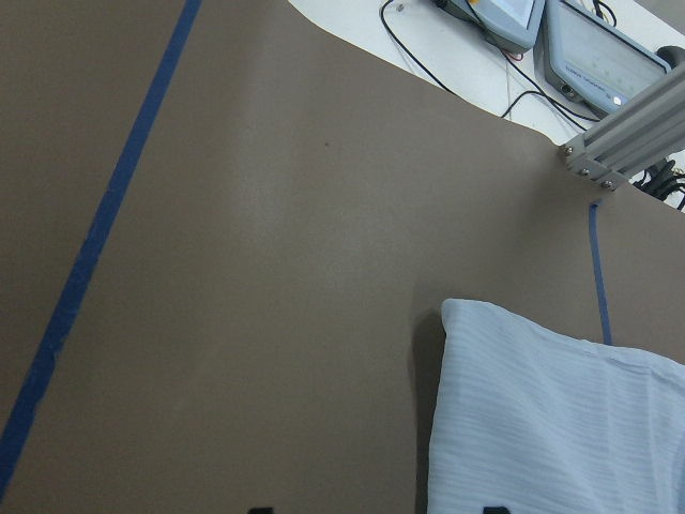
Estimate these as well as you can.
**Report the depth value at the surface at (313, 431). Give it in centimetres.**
I'd say 28.0 cm.

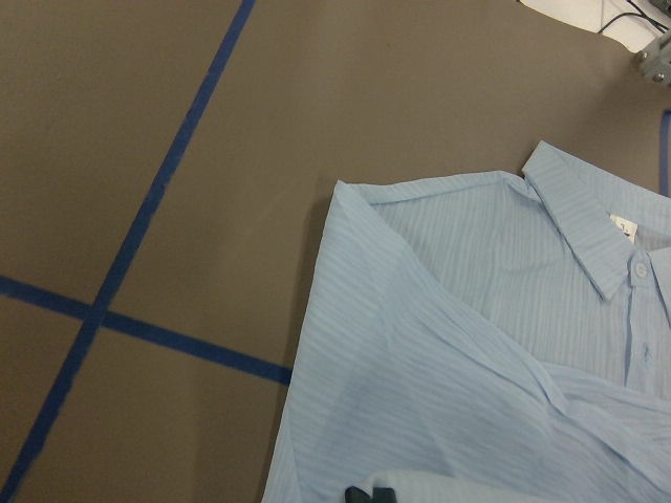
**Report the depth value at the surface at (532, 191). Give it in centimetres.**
I'd say 38.7 cm.

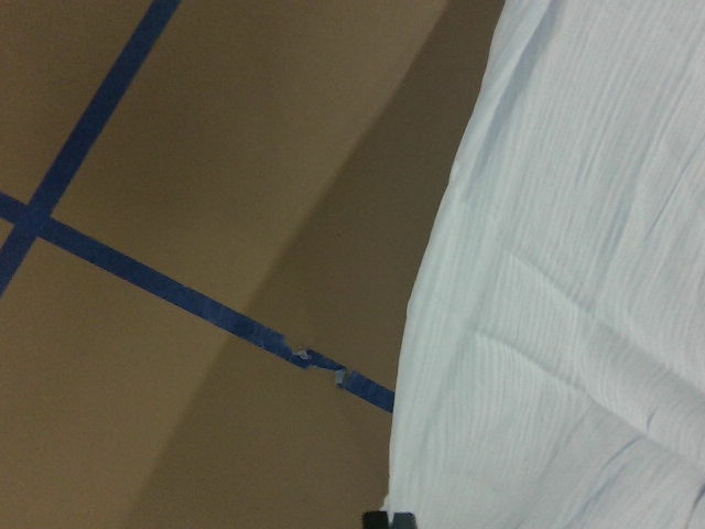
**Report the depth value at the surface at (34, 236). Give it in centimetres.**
I'd say 22.0 cm.

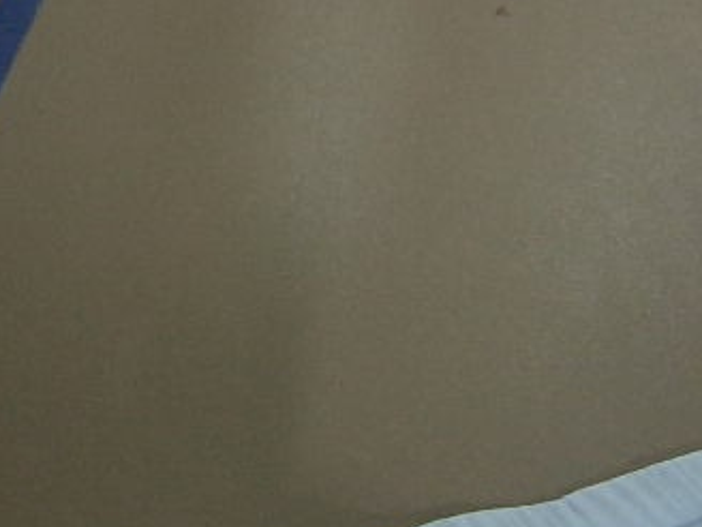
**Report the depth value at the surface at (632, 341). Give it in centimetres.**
I'd say 24.8 cm.

